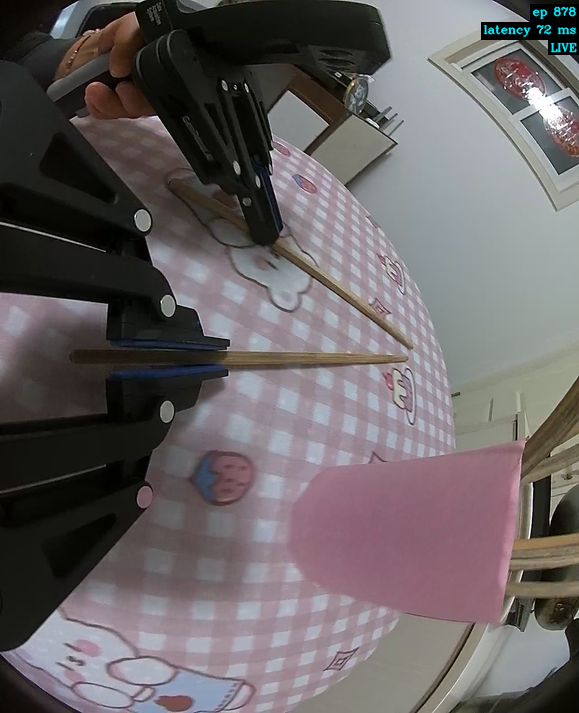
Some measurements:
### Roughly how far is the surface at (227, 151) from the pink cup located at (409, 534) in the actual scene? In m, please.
0.173

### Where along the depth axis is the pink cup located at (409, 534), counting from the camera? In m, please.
0.076

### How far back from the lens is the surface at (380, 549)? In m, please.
0.081

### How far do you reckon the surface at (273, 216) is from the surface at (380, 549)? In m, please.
0.181

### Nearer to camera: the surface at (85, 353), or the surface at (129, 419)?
surface at (129, 419)

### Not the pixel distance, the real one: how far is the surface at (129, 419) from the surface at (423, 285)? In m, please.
1.591

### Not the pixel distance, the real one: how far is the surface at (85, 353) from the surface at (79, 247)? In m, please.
0.068

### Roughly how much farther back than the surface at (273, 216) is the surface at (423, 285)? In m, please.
1.223

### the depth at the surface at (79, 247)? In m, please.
0.044

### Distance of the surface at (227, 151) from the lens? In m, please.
0.098

